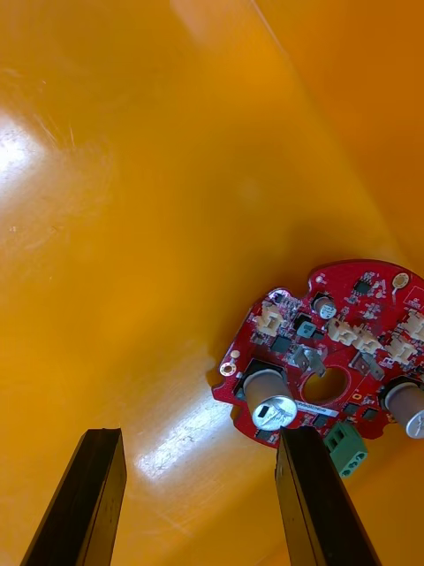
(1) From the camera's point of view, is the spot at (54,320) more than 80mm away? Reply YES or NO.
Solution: YES.
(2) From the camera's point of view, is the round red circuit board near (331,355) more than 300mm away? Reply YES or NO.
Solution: NO.
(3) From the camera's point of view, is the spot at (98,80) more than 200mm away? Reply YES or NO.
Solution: NO.
